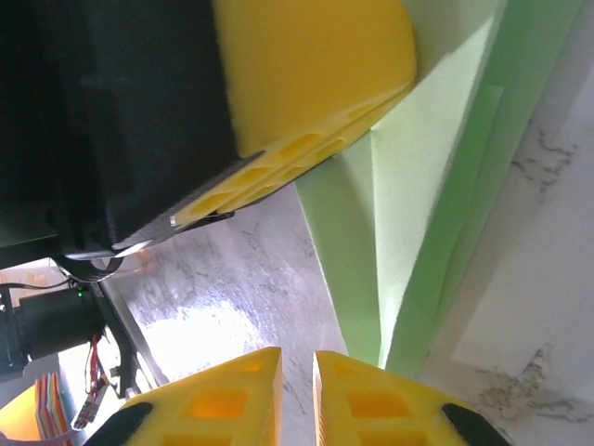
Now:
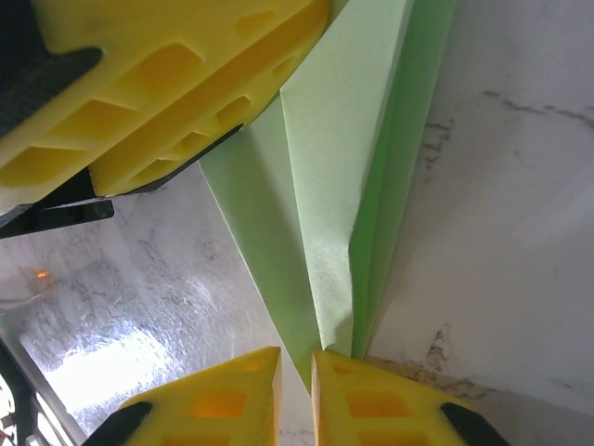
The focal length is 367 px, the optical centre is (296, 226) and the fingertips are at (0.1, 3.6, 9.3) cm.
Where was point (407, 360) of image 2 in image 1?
[502, 373]
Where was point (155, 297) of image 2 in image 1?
[253, 283]
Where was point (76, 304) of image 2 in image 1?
[180, 281]
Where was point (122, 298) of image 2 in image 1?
[222, 281]
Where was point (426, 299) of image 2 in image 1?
[528, 317]
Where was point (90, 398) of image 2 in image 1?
[183, 363]
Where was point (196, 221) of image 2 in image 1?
[300, 219]
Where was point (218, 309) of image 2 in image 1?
[312, 301]
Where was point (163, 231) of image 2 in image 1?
[267, 225]
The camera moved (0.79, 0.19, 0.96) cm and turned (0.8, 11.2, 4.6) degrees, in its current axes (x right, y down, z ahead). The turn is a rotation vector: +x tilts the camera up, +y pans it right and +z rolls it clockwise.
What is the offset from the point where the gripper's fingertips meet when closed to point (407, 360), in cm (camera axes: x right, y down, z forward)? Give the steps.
Same point in image 1: (502, 373)
Lens distortion: small, but the shift is too small to rely on once the turn is undone
Estimated depth ≈ 8.0 cm
Right of the camera = (x - centre x) · depth / focal length = (407 - 296) · 8.0 / 367 = 2.4 cm
Down from the camera = (y - centre y) · depth / focal length = (360 - 226) · 8.0 / 367 = 2.9 cm
From the fingertips = (right, down, depth) - fingertips = (2.4, 2.9, 8.0) - (0.1, 3.6, 9.3) = (2.3, -0.7, -1.3) cm
Is that point where the fingertips would close? maybe
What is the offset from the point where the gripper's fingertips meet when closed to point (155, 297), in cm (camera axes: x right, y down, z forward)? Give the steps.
Same point in image 1: (253, 283)
Lens distortion: small
With the camera's turn undone = (253, 283) rotated by (-0.8, -11.2, -4.6) degrees = (183, 297)
Shift in x = 183 - 155 = 28 px
Pixels from centre = 183 - 296 = -113 px
Depth = (focal length · move right - pixels from centre · move ahead) / shift = (367 · 0.79 - (-113) · 0.96) / 28 = (289.93 - (-108.48)) / 28 = 398.41 / 28 = 14.2 cm
Right of the camera = (x - centre x) · depth / focal length = (155 - 296) · 14.2 / 367 = -5.5 cm
Down from the camera = (y - centre y) · depth / focal length = (297 - 226) · 14.2 / 367 = 2.7 cm
From the fingertips = (right, down, depth) - fingertips = (-5.5, 2.7, 14.2) - (0.1, 3.6, 9.3) = (-5.6, -0.9, 4.9) cm
Is that point where the fingertips would close? no
